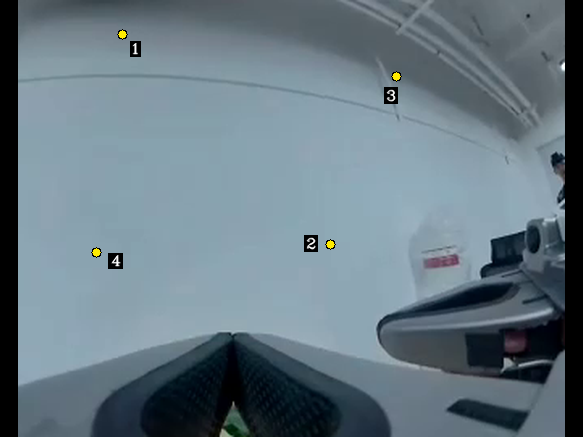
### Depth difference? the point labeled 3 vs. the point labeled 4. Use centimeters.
131.5 cm

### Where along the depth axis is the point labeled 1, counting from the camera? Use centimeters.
92.5 cm

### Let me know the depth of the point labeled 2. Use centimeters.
114.3 cm

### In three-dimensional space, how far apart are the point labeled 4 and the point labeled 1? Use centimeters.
120.2 cm

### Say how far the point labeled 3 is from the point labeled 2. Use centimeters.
176.9 cm

